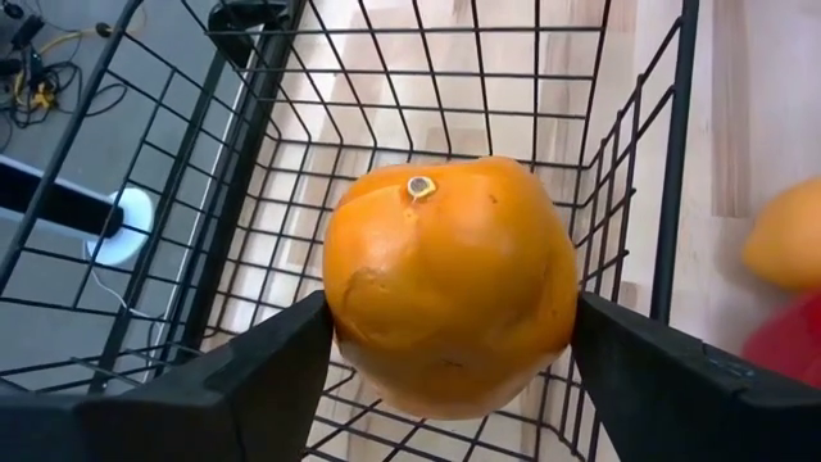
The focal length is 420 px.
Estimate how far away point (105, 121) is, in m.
1.71
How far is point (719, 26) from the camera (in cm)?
26.0
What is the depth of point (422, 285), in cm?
8.3
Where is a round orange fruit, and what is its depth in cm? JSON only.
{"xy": [449, 304], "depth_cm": 8.2}
